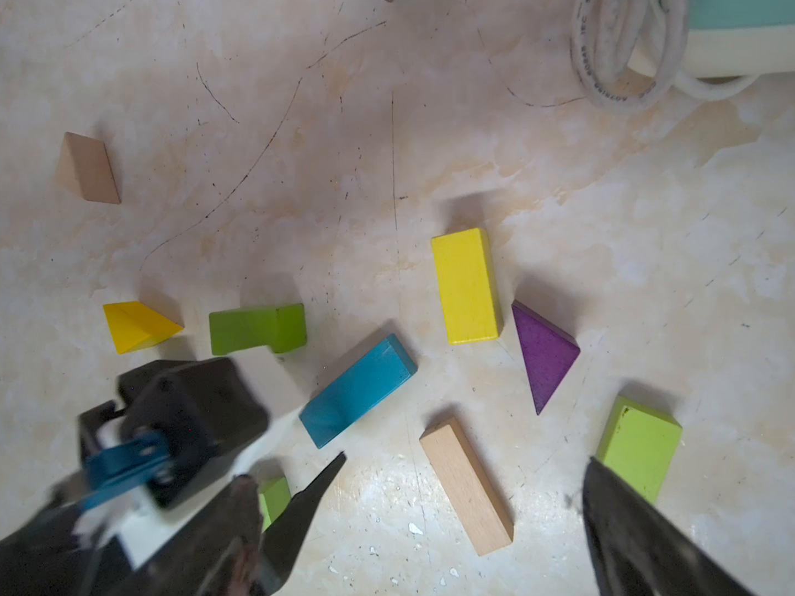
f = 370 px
- depth of the yellow cube @ (x=469, y=302): 212 mm
- object width the yellow cube @ (x=469, y=302): 32 mm
- width across the light-blue block: 29 mm
- the light-blue block camera range: 245 mm
